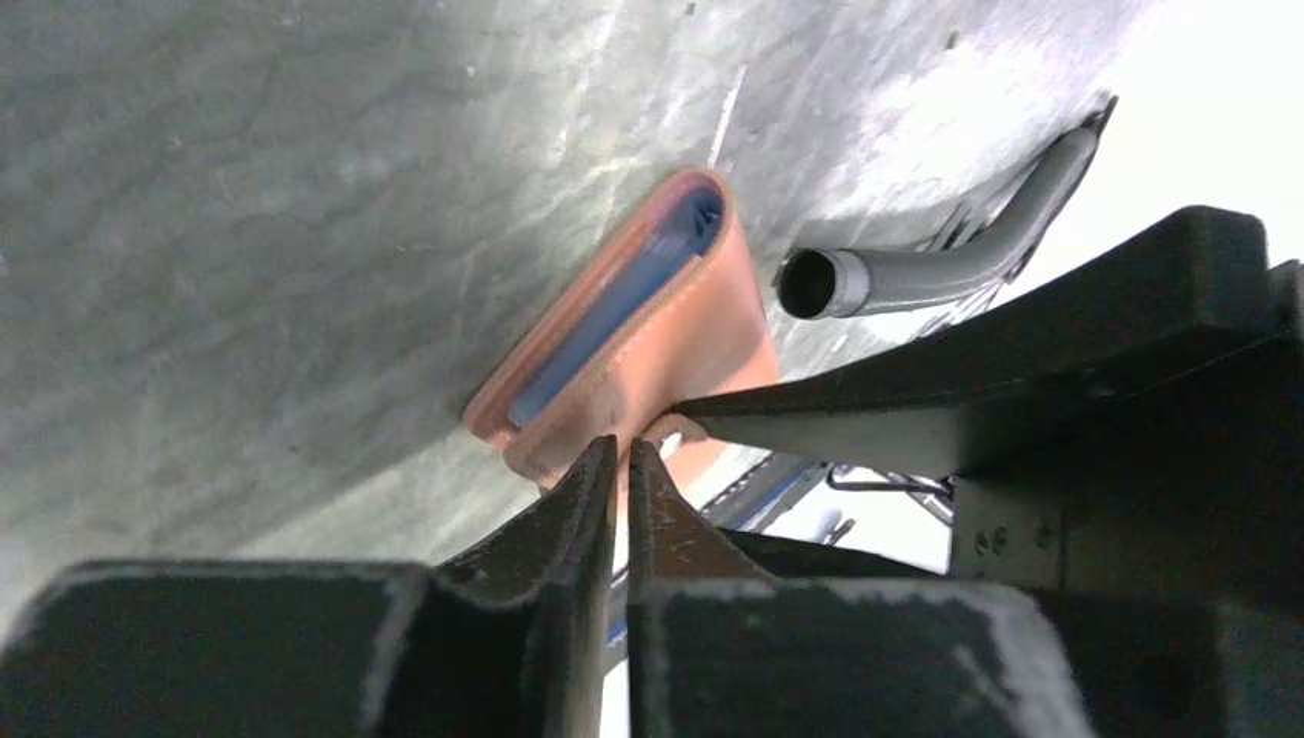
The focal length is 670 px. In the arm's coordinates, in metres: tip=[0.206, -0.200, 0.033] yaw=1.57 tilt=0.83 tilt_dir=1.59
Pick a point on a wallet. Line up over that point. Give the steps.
Wallet: at (649, 339)
Where the gripper would land: (614, 444)
Gap right in the image ≈ 0.016 m
Gap up in the image ≈ 0.018 m
Image right, in the arm's axes = (cos(yaw), sin(yaw)) = (cos(1.57), sin(1.57)) = (0.001, 1.000)
Image up, in the arm's axes = (-sin(yaw), cos(yaw)) = (-1.000, 0.001)
Move = gap right · image right + gap up · image up = 0.016 · (0.001, 1.000) + 0.018 · (-1.000, 0.001) = (-0.018, 0.016) m
Target = tip + move = (0.206, -0.200) + (-0.018, 0.016) = (0.188, -0.184) m
Length of the move = √((-0.018)² + 0.016²) = 0.024 m
Lined up before the move (within 0.02 m)? 0.024 ≥ 0.02, so no
